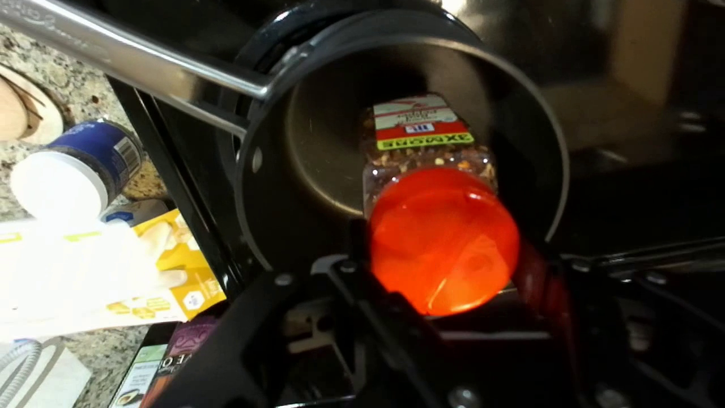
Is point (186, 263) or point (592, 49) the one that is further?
point (186, 263)

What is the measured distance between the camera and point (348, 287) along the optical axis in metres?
0.114

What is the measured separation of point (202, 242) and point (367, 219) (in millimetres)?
264

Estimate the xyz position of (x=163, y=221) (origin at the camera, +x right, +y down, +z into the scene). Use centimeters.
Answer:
(-18.4, 1.5, 38.1)

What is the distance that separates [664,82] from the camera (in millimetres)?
325

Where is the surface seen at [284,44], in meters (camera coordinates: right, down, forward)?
(-0.056, -0.112, 0.290)

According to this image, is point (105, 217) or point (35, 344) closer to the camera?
point (105, 217)

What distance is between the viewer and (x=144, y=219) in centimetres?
38.8

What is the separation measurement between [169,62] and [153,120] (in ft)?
0.457

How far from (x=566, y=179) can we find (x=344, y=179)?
0.173 metres

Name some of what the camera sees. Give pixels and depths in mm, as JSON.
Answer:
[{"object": "yellow-white box", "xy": [170, 272], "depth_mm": 405}]

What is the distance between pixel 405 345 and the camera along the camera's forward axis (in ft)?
0.278

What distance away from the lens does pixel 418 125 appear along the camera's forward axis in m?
0.201

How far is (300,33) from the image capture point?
285 millimetres

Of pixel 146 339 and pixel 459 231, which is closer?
pixel 459 231

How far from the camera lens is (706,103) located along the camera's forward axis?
335 millimetres

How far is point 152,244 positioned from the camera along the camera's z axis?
1.263 feet

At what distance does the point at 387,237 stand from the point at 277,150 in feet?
0.570
